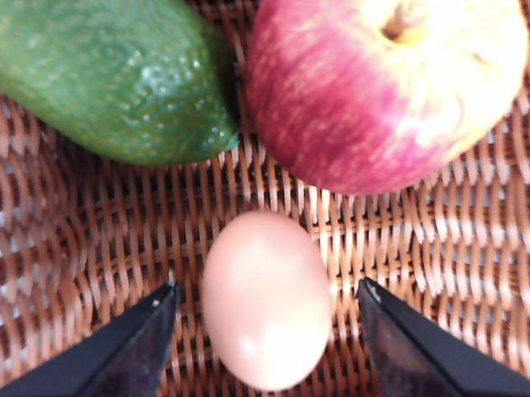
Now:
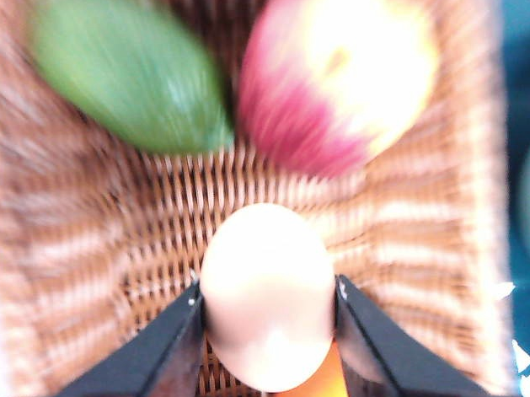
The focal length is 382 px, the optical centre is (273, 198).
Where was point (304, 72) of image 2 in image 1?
[352, 31]
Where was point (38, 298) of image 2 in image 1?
out of view
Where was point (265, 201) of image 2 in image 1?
[278, 214]
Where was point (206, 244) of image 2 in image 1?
[200, 270]
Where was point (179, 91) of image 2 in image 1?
[154, 65]
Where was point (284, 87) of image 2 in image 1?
[319, 56]
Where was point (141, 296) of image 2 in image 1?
hidden
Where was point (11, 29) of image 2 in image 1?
out of view
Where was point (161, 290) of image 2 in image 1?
hidden
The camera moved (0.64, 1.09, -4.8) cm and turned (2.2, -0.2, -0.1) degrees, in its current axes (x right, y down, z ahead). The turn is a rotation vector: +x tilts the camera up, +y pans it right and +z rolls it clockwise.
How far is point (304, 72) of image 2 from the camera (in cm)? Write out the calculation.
Match in image 1: (352, 31)
Lens distortion: small
Without the rotation = (352, 31) rotated by (-2.2, 0.2, 0.1) degrees = (352, 48)
Disparity in x = 352 - 304 = 48 px
Pixels from centre = 352 - 273 = 79 px
Depth = (focal length * move right - pixels from centre * move ahead) / disparity = (382 * 0.64 - 79 * (-4.8)) / 48 = (244.48 - (-379.2)) / 48 = 623.68 / 48 = 13.0 cm
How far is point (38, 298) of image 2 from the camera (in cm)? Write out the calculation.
Match in image 1: out of view, so can't triangulate
Depth by eye ≈ 14.5 cm
